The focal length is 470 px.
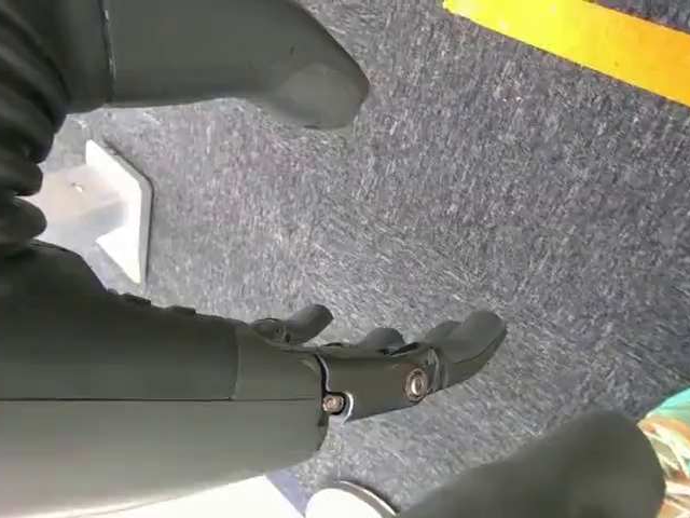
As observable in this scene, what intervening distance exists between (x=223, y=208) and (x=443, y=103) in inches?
24.45

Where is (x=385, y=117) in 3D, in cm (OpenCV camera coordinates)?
(6.7, -23.3, 76.4)

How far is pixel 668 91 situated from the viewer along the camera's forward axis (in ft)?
1.67

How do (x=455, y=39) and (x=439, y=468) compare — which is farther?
(x=439, y=468)

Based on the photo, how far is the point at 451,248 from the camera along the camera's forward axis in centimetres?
74.8

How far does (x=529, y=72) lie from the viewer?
1.971ft

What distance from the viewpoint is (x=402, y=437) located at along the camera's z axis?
0.94 metres

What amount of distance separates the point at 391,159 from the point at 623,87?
35.4 cm

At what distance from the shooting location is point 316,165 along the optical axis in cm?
89.3

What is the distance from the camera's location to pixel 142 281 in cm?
148.7

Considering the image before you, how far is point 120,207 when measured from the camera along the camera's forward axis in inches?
55.26

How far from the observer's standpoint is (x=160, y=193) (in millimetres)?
1284

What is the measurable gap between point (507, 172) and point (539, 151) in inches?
2.11

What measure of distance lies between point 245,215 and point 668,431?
877 mm

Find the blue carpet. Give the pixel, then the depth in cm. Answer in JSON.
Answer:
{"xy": [585, 216], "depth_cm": 60.1}

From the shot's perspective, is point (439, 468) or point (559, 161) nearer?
point (559, 161)

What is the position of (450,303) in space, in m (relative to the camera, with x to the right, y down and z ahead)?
(0.178, 0.075, 0.779)
